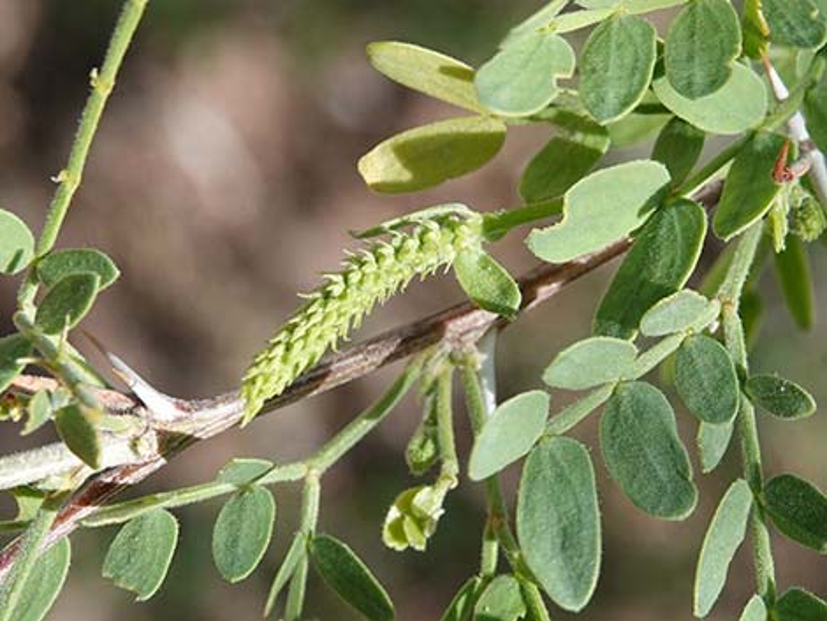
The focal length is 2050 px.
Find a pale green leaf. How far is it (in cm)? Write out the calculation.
Pixel: (560, 521)
Edge pixels: (553, 438), (569, 609)
Size in the image = √((569 - 553)² + (609 - 438)²) = 172 px
True size ≈ 1.2 cm
Distance = focal length · true size / size in the image = 2050 · 1.2 / 172 = 14.3 cm
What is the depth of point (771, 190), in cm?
14.9
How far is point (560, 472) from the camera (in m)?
0.146
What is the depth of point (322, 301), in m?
0.149
